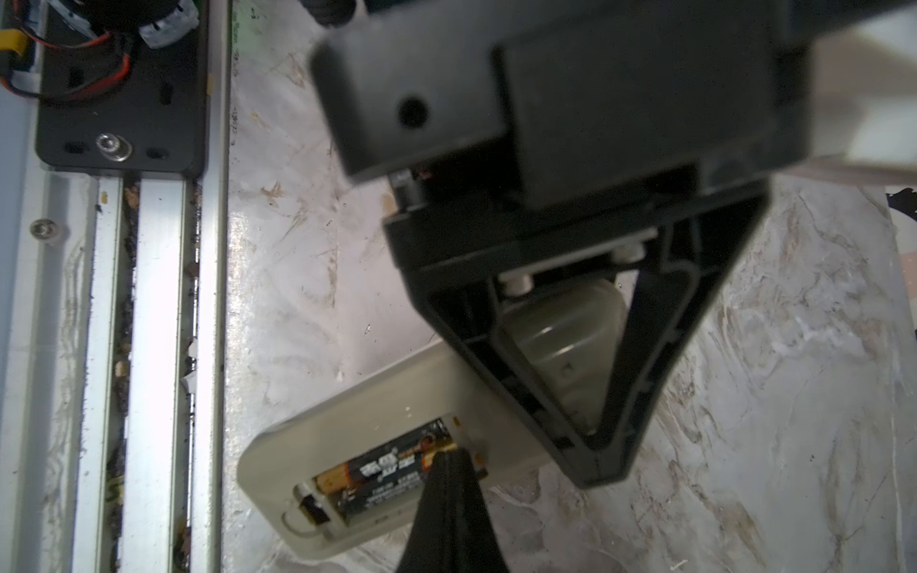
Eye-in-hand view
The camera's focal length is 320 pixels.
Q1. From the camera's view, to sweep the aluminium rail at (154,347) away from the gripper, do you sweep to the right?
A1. no

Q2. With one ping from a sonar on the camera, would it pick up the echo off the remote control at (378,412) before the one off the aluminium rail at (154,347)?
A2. yes

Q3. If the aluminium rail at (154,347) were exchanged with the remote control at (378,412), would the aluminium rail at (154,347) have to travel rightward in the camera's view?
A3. yes

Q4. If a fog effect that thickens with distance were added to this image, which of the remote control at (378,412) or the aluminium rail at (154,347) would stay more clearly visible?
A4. the remote control

